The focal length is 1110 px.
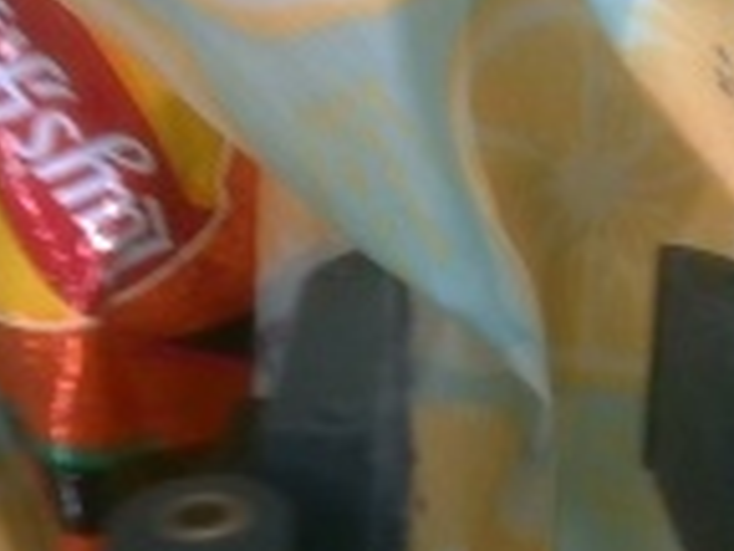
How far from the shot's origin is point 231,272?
127 mm

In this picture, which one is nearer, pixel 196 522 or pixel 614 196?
pixel 196 522

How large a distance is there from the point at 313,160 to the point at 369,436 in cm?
3.1

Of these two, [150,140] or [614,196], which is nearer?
[614,196]

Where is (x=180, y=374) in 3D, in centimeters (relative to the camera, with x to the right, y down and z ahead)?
(-2.1, 1.1, 12.6)

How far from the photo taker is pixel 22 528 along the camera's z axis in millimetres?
160

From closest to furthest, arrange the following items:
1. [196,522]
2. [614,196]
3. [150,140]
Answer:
[196,522]
[614,196]
[150,140]

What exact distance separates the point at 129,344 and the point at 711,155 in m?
0.06

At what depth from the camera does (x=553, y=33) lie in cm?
9.7

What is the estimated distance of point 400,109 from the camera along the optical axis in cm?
9.5

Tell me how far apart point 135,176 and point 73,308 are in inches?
0.62

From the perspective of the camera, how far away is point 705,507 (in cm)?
8.3

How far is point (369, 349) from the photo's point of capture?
0.09 metres

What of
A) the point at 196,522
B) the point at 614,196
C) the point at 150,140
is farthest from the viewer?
the point at 150,140

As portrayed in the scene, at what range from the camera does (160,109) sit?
124mm

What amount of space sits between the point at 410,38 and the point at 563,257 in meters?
0.03

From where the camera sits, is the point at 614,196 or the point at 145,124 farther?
the point at 145,124

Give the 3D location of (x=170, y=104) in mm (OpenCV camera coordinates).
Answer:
(-22, -19, 124)

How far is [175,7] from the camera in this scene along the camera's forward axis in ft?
0.32

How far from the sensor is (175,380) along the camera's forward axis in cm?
12.6

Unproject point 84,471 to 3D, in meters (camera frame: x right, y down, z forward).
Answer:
(-0.030, 0.021, 0.121)

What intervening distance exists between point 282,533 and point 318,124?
4.1 centimetres

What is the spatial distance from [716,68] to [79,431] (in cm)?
7.4
